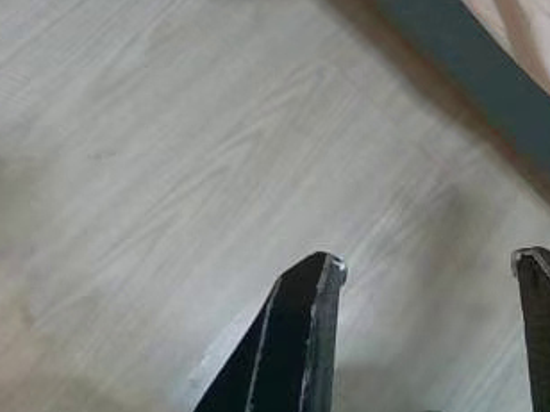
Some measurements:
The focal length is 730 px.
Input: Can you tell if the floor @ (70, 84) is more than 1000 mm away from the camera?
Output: no
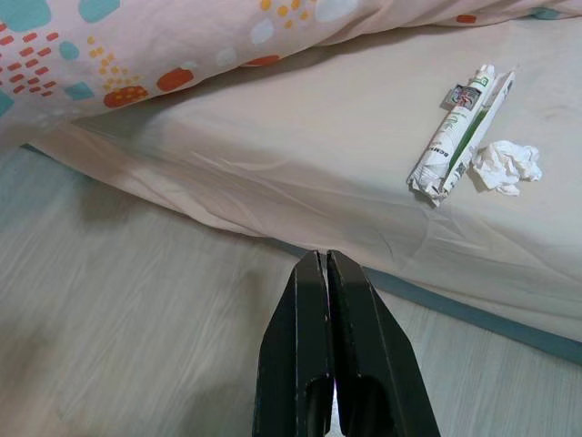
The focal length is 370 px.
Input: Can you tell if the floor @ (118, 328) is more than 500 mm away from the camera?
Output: yes
